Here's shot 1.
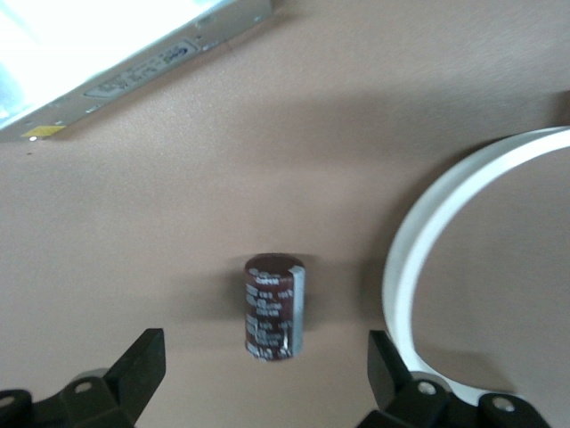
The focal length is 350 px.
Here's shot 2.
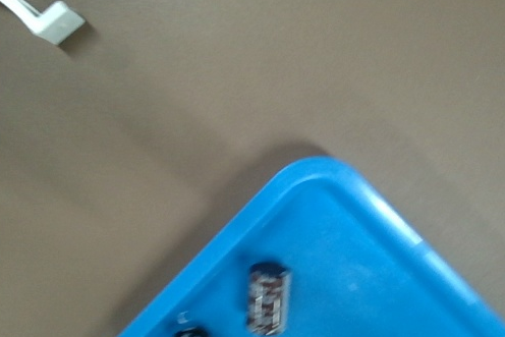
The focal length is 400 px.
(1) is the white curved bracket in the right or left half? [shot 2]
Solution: left
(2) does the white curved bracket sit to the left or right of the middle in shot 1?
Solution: right
